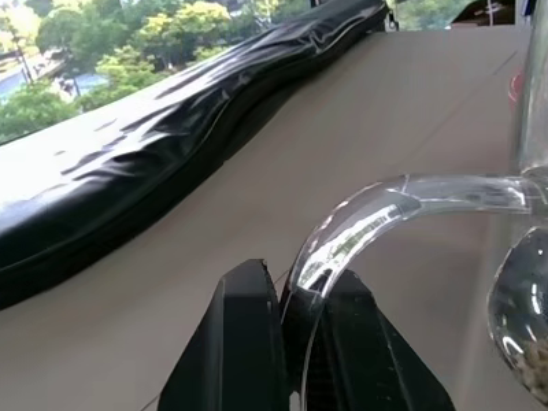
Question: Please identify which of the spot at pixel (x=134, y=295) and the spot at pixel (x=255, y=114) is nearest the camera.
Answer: The spot at pixel (x=134, y=295) is closer to the camera.

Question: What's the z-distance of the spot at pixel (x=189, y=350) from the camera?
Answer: Roughly 7.3 cm.

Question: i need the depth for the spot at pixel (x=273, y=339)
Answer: I'd estimate 7.1 cm.

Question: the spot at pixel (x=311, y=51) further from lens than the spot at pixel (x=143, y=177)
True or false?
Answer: True.

